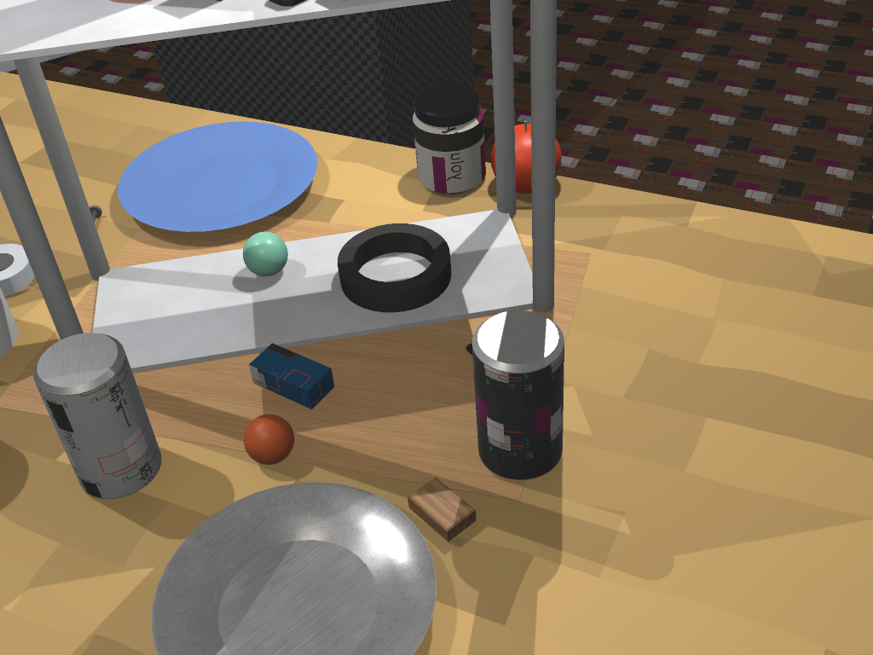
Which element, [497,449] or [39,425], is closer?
[497,449]

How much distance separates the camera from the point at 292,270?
102.0 cm

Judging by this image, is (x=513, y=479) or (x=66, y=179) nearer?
(x=513, y=479)

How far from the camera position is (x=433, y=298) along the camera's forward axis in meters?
0.971

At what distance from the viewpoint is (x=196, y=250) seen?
1065mm

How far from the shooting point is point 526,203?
42.88 inches

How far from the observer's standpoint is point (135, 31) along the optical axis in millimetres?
742

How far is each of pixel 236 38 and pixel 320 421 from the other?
1601 mm

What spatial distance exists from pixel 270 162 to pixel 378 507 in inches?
20.71

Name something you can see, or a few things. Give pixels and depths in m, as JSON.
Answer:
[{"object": "can", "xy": [98, 414], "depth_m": 0.762}]

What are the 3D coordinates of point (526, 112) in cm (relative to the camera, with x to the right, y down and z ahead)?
(25.9, -62.1, 303.5)

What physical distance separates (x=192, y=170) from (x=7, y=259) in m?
0.223

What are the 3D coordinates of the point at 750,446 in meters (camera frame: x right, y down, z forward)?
(0.245, 0.093, 0.821)

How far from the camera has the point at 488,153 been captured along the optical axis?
113.53 inches

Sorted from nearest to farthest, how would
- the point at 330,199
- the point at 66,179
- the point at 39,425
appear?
the point at 39,425, the point at 66,179, the point at 330,199

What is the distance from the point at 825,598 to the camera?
71.5 cm

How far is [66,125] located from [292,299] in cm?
48.0

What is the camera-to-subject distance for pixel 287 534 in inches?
30.65
